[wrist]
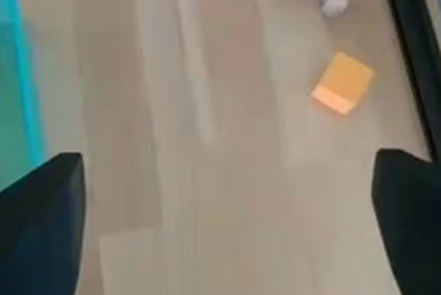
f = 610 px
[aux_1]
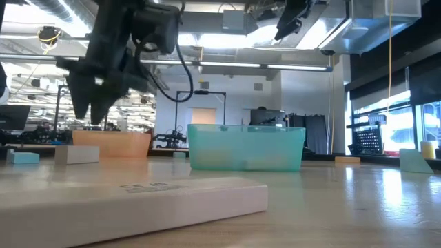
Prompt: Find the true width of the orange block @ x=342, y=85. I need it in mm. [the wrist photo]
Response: Roughly 35 mm.

